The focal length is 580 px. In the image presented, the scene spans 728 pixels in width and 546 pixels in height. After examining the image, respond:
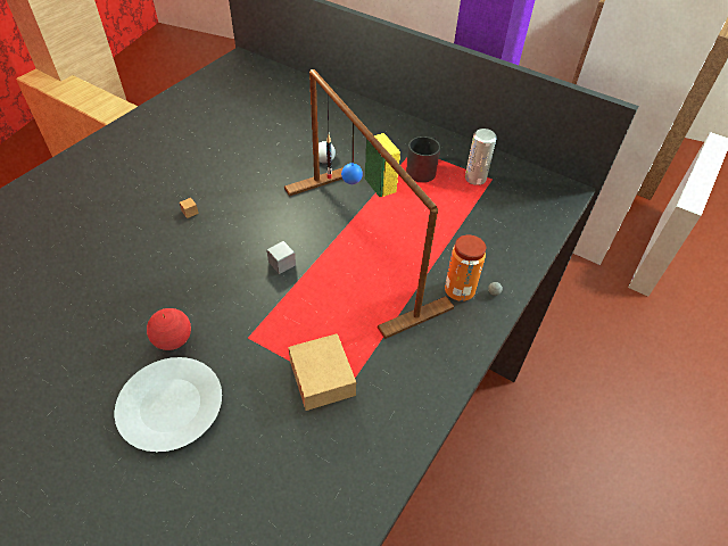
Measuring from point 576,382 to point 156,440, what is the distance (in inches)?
64.45

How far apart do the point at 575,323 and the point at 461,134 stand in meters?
1.118

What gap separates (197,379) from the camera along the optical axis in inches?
40.61

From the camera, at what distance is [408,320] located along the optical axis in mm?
1127

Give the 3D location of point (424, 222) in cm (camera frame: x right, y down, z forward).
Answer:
(14.0, -11.6, 132.5)

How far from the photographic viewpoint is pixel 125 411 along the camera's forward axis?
3.228 feet

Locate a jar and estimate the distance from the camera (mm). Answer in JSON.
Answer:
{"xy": [465, 267], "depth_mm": 1095}

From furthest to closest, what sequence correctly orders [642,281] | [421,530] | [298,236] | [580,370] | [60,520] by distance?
[642,281] > [580,370] > [421,530] > [298,236] > [60,520]

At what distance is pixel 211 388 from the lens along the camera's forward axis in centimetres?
101.7

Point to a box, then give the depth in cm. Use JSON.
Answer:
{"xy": [322, 371], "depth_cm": 100.4}

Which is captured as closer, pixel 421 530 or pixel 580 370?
pixel 421 530

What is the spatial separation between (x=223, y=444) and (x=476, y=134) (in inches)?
33.87

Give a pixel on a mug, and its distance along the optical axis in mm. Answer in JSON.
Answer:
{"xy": [422, 164], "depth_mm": 1373}

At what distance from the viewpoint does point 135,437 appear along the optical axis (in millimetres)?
953

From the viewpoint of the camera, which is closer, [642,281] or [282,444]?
[282,444]

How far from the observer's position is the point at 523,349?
1.972 metres

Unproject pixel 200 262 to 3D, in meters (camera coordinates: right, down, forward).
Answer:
(-0.347, -0.023, 1.225)

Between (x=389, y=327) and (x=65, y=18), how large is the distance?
208.4 centimetres

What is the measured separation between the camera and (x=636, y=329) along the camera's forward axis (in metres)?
2.300

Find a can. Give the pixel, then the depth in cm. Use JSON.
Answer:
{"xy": [480, 156], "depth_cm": 134.4}

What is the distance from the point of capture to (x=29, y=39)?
7.742 ft
